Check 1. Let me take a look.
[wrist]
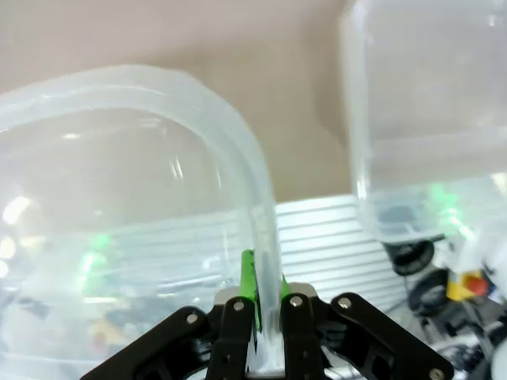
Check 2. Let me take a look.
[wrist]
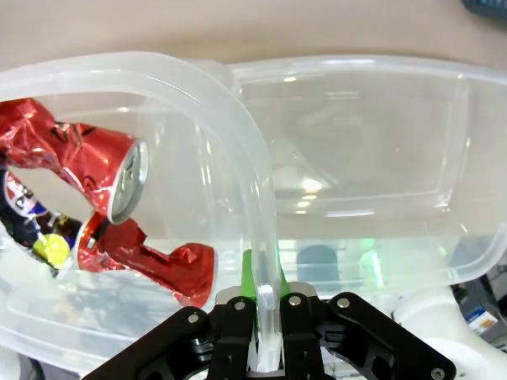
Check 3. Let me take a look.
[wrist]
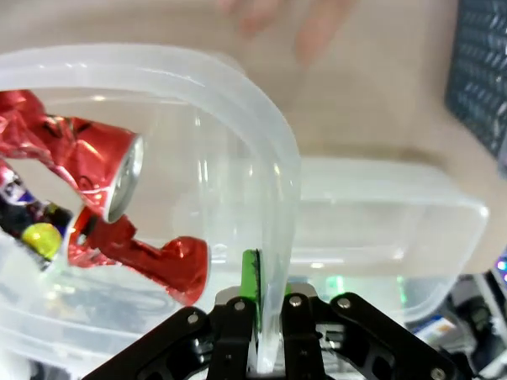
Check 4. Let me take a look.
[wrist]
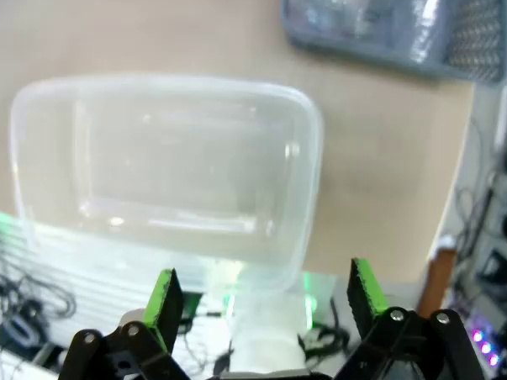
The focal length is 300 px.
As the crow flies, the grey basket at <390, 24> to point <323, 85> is 119 mm.
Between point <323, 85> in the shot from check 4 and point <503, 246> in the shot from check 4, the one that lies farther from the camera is point <503, 246> in the shot from check 4.
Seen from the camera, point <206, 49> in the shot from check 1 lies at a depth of 248 mm.
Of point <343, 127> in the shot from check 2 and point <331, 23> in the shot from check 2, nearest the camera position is point <331, 23> in the shot from check 2.
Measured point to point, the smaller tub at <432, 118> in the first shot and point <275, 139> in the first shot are 172 mm apart.
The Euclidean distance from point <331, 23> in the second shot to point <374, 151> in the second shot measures 137 mm.
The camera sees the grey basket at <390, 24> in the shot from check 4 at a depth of 305 mm.
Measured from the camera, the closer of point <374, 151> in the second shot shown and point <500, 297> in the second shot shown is point <374, 151> in the second shot shown.
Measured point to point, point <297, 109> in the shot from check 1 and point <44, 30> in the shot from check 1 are 270 mm apart.
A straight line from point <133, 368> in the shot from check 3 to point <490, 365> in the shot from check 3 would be 1837 mm long.
